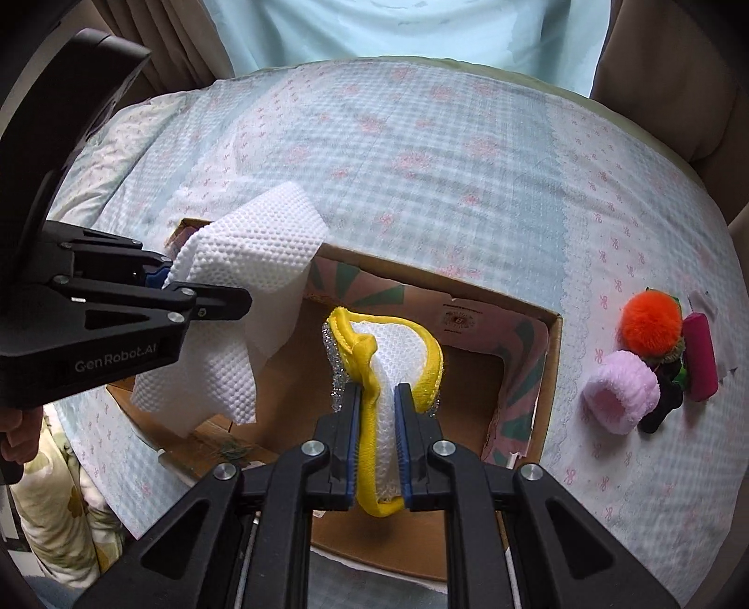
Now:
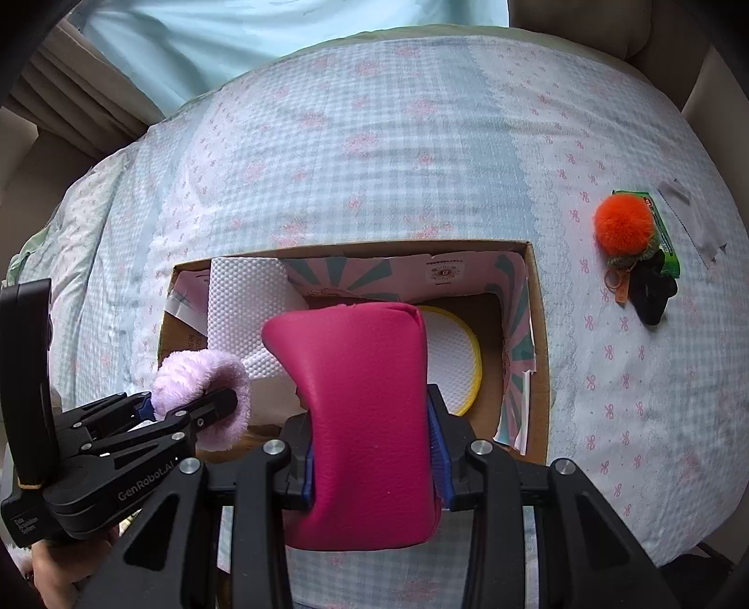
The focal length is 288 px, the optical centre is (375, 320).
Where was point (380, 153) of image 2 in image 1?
[429, 178]
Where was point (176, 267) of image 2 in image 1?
[184, 220]
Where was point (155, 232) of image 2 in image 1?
[183, 182]
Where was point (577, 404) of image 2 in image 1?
hidden
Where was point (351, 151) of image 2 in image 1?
[400, 167]
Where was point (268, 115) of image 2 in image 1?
[331, 106]
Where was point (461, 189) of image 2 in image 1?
[499, 241]
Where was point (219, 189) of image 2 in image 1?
[258, 161]
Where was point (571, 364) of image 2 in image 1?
[556, 453]
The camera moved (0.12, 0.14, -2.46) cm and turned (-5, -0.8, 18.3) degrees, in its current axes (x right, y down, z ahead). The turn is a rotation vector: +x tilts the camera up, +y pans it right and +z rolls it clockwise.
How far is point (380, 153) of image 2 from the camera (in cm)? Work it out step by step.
In image 1: (429, 178)
Lens distortion: too large to triangulate
Estimated depth ≈ 32.1 cm
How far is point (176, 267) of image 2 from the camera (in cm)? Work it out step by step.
In image 1: (184, 220)
Lens distortion: too large to triangulate
Estimated depth ≈ 23.4 cm
